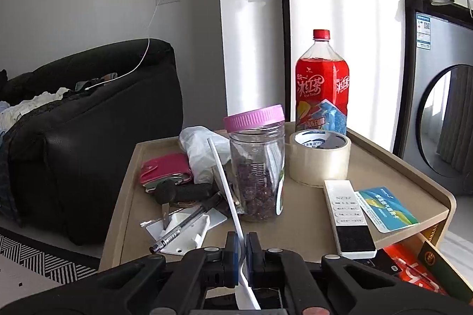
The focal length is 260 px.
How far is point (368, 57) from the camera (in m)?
0.84
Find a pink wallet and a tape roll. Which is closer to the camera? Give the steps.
Pink wallet: at (174, 167), depth ~ 37.6 cm
Tape roll: at (320, 155), depth ~ 33.6 cm
Depths: 33.6 < 37.6
Closer to the camera: tape roll
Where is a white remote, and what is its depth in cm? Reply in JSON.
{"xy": [351, 234], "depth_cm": 24.6}
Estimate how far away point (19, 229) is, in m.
0.93
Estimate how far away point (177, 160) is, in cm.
40.2
